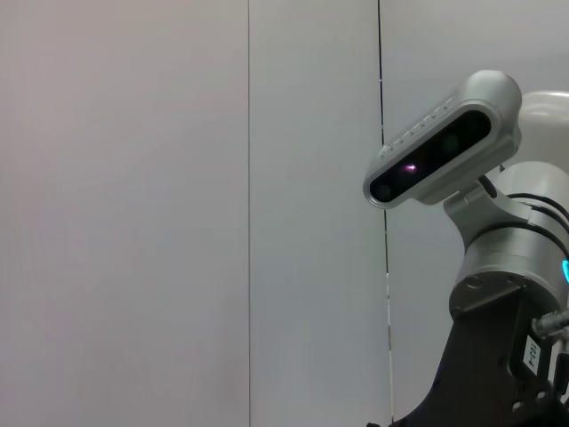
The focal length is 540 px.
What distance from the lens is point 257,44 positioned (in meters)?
0.72

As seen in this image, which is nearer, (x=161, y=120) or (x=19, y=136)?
(x=19, y=136)

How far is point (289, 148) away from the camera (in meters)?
0.76

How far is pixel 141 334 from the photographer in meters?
0.53

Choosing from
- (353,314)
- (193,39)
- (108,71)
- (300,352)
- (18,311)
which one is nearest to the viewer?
(18,311)

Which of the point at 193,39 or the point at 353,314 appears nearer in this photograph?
the point at 193,39

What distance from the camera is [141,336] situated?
526 mm

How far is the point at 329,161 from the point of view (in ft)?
2.77

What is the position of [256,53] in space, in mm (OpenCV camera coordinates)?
(-29, -214, 718)

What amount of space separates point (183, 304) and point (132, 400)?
0.348 ft

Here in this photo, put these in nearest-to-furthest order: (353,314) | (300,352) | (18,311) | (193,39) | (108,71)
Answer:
(18,311)
(108,71)
(193,39)
(300,352)
(353,314)

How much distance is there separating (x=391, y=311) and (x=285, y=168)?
0.38 meters

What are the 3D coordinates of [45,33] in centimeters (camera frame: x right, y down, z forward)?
(-20.3, -16.0, 47.8)

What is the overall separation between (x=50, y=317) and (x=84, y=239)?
0.237ft

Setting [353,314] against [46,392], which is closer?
[46,392]

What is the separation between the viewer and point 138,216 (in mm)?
536

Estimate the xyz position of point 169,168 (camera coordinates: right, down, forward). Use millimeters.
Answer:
(-116, -50, 574)

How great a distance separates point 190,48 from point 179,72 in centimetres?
3.8

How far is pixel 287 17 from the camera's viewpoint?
786 mm

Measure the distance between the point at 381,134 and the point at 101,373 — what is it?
0.69m

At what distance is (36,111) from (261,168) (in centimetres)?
30.3

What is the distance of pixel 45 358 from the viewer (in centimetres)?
45.0

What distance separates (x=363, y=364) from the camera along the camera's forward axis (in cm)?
87.4
